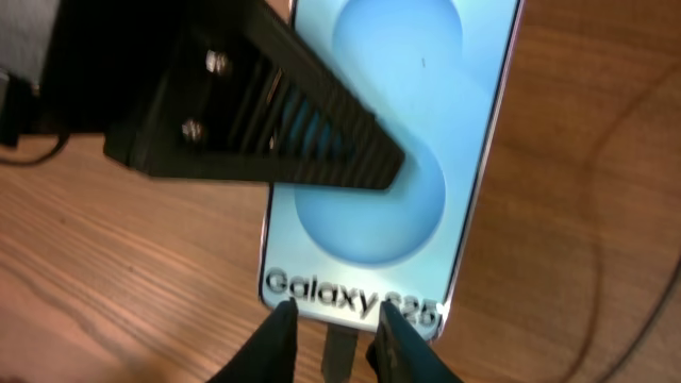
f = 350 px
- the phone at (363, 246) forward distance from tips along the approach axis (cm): 3.1
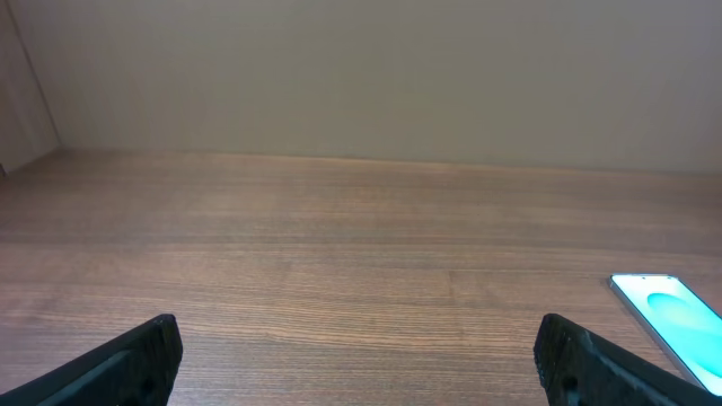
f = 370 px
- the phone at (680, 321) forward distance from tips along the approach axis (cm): 17.5
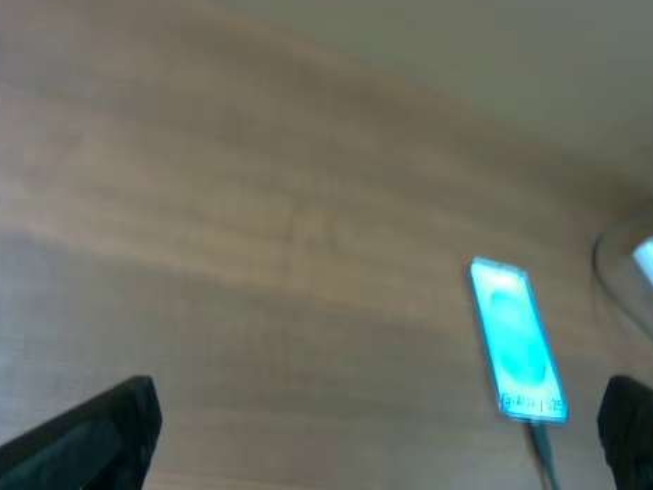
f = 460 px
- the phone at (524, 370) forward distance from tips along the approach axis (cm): 22.2
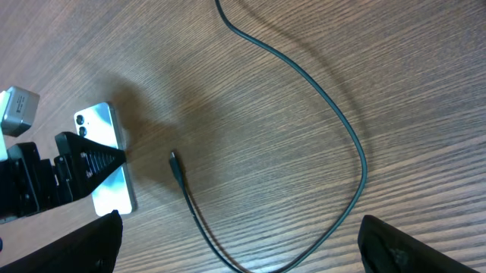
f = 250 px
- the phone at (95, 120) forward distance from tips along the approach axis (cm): 22.9
